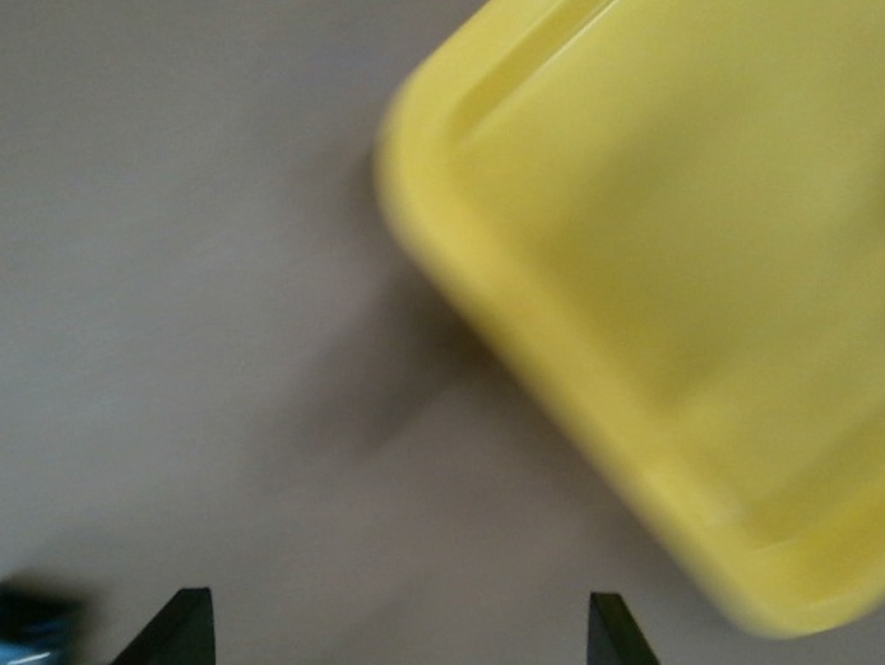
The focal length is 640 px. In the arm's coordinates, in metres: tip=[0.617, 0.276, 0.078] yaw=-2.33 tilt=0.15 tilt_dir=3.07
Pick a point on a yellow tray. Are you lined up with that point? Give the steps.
Yellow tray: at (709, 274)
Going straight down, the gripper lands at: (398, 483)
Error right in the image ≈ 0.117 m
Error up in the image ≈ 0.077 m
Image right, in the arm's axes = (cos(yaw), sin(yaw)) = (cos(-2.33), sin(-2.33)) = (-0.688, -0.725)
Image up, in the arm's axes = (-sin(yaw), cos(yaw)) = (0.725, -0.688)
Move = error right * image right + error up * image up = 0.117 * (-0.688, -0.725) + 0.077 * (0.725, -0.688) = (-0.025, -0.138) m
New position = tip + move = (0.617, 0.276) + (-0.025, -0.138) = (0.592, 0.138) m
Length of the move = sqrt((-0.025)^2 + (-0.138)^2) = 0.140 m
Lined up (within 0.02 m)? 0.140 >= 0.02, so no
